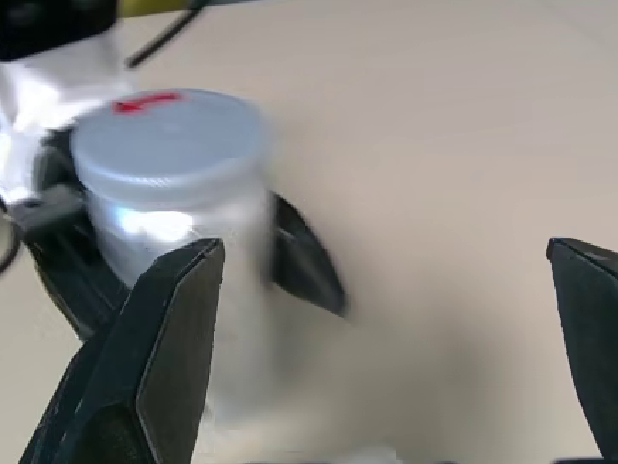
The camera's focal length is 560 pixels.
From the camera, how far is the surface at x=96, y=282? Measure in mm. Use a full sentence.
Relative to the camera, the surface at x=96, y=282 sits at a depth of 183mm.

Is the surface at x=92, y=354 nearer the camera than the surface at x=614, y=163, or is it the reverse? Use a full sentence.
Checking the surface at x=92, y=354 against the surface at x=614, y=163, the one with less depth is the surface at x=92, y=354.

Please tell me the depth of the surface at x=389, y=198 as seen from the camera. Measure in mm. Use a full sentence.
The surface at x=389, y=198 lies at roughly 394mm from the camera.

